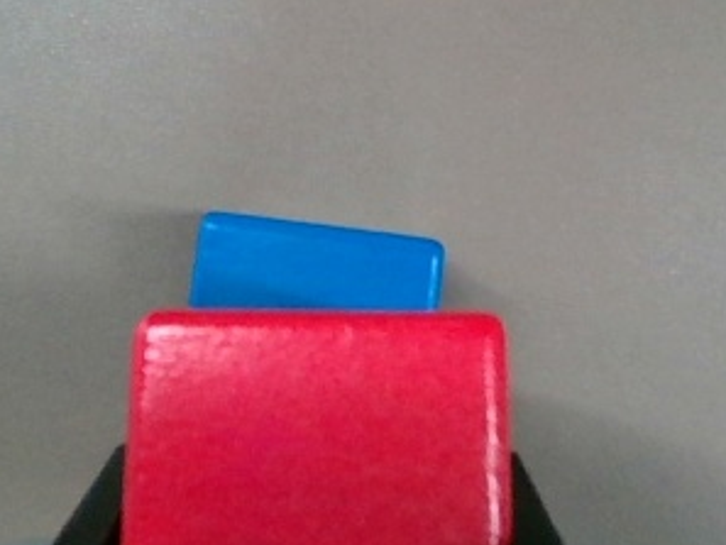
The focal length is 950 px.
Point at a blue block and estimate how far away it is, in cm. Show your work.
Location: (255, 262)
Edges: (197, 259), (444, 266)
Size in the image = sqrt((444 - 197)^2 + (266 - 259)^2) = 247 px
Physical size ≈ 4.9 cm
Distance = focal length * physical size / size in the image = 950 * 4.9 / 247 = 18.8 cm
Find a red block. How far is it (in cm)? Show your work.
Location: (321, 509)
Edges: (123, 510), (509, 510)
Size in the image = 509 - 123 = 386 px
Physical size ≈ 4.9 cm
Distance = focal length * physical size / size in the image = 950 * 4.9 / 386 = 12.1 cm
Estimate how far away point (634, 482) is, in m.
0.237
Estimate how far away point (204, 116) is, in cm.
23.5
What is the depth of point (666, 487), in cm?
23.8
